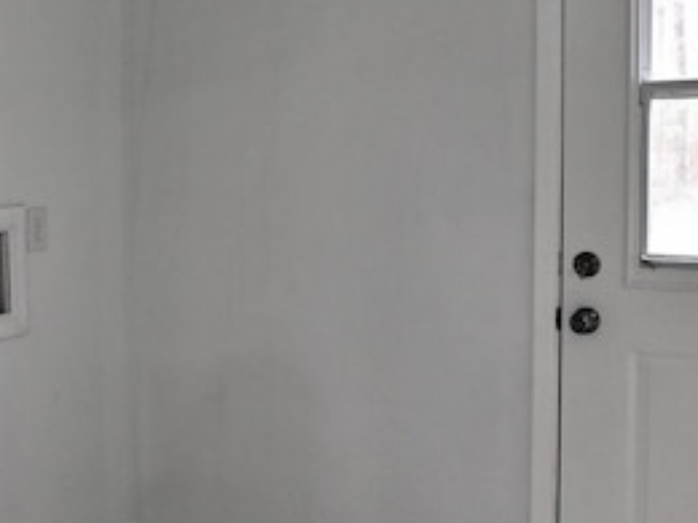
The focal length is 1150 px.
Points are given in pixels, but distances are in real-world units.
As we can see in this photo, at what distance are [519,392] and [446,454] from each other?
279 mm

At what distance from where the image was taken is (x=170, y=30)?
3.51 m

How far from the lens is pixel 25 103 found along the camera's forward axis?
3232 millimetres

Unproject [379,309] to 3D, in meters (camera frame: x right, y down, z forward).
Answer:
(0.08, 0.14, 3.27)

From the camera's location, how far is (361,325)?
3305mm

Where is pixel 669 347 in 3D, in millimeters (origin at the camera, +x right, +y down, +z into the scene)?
(785, 210, 2930)

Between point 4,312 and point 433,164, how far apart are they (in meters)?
1.28

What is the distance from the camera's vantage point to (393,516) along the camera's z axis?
3.31m

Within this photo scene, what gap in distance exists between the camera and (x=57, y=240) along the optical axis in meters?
3.39

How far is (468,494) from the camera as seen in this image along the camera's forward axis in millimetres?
3200

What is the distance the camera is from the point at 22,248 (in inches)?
128

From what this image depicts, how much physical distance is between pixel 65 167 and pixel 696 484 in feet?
6.40

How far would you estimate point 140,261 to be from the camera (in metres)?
3.64

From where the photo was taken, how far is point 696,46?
9.26 feet

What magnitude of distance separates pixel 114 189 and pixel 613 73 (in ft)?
5.19

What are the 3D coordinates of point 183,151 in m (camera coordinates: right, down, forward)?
(-0.51, -0.34, 3.53)

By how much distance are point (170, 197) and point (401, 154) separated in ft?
2.62

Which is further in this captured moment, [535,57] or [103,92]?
[103,92]

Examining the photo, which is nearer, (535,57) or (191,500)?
(535,57)

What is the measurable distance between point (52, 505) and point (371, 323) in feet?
3.64
